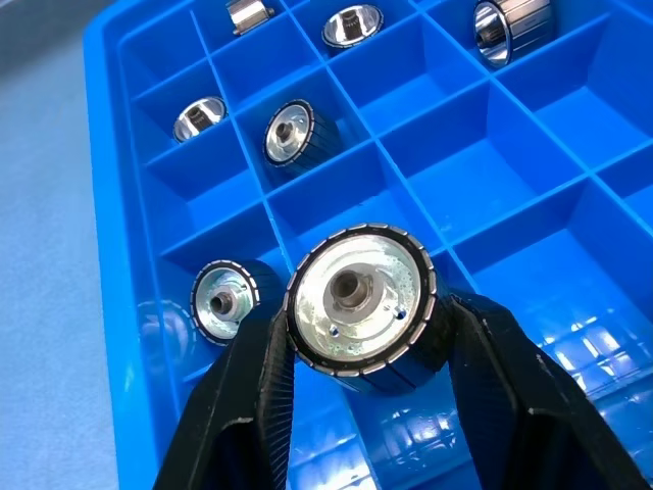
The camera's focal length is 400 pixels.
Operator: Distance of the roller @ 359,307 from the lens?
Robot: Approximately 95 mm.
Operator: Does the camera see pixel 437,83 from a shorter distance than pixel 420,308? Answer yes or no.
Robot: No.
Operator: How far off is pixel 348,79 from whoever took this picture?
Robot: Approximately 192 mm.
Operator: Give the depth of pixel 223,200 relative to the camera.
Robot: Approximately 207 mm.
Operator: Determine whether pixel 233,37 is located at a distance greater than 300 mm from the camera. Answer yes or no.
Robot: No.
Operator: Work out how far pixel 420,308 is from the roller @ 359,307.
Robot: Approximately 14 mm.
Operator: How far would I have to move to get from pixel 161,279 to pixel 90,370 in a straight line?
Robot: Approximately 86 mm.
